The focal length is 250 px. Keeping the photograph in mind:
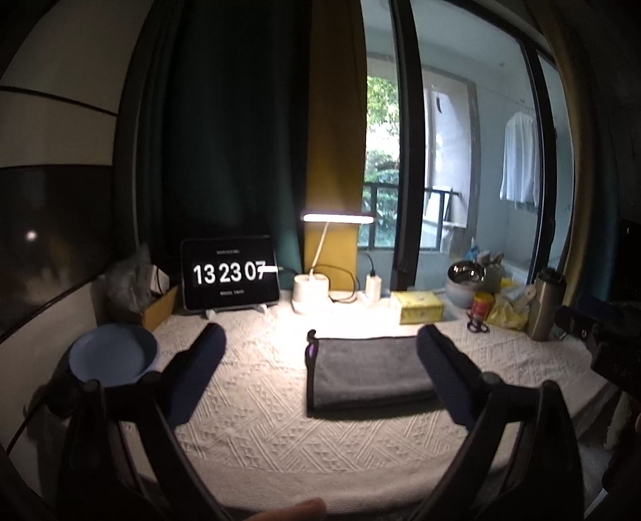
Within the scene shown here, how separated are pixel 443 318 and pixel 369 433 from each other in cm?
40.7

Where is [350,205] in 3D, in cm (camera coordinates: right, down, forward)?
(8.1, -13.1, 59.7)

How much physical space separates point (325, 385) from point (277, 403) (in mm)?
79

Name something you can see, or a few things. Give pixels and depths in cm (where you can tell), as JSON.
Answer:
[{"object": "blue plate", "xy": [112, 353]}, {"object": "lit desk lamp", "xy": [313, 287], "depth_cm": 62.9}, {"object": "white patterned tablecloth", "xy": [261, 421], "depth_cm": 28.0}, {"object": "clock tablet", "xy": [229, 273], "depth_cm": 59.1}, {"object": "grey towel", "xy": [371, 371], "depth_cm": 38.6}]

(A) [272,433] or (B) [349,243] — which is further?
(B) [349,243]

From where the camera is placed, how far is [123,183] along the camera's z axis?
460mm

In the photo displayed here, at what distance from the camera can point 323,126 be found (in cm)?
52.8

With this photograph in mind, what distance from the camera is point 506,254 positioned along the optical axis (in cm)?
206.6

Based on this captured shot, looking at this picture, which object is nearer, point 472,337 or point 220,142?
point 472,337

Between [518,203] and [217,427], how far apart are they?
93.46 inches

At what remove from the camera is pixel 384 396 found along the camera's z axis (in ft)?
1.01

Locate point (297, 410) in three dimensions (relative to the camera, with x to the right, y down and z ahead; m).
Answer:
(-0.030, 0.220, 0.307)

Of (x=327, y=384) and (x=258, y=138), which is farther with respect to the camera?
(x=258, y=138)

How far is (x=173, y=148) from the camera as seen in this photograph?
1.726 feet

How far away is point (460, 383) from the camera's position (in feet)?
0.22

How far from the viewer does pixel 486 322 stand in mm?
518

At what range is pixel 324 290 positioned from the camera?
0.64m

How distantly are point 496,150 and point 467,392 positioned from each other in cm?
274.0
